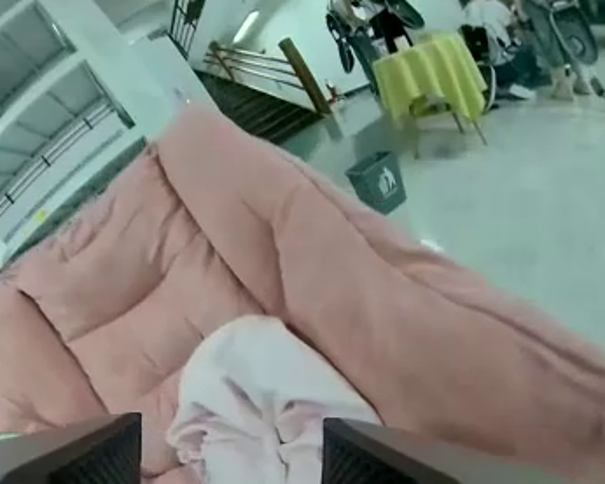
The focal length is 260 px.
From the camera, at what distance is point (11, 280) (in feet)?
1.004

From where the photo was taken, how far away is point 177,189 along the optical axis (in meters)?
0.414

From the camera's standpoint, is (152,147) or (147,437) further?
(152,147)

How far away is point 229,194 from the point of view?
14.75 inches

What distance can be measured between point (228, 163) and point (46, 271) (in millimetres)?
371

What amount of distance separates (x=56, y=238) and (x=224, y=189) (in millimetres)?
331

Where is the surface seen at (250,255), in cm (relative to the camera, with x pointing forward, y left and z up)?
(36.6, 7.1, -1.9)

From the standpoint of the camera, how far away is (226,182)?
0.378 meters

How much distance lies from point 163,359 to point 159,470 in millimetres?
185

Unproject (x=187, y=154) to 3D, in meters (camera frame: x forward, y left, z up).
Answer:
(0.411, 0.182, 0.152)

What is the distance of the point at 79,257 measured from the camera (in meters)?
0.347

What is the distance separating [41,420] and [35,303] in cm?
22.0

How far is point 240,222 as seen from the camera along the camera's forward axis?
36.8 cm

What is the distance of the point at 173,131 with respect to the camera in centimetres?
44.0

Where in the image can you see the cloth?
(256, 437)

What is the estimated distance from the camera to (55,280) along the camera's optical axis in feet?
1.061
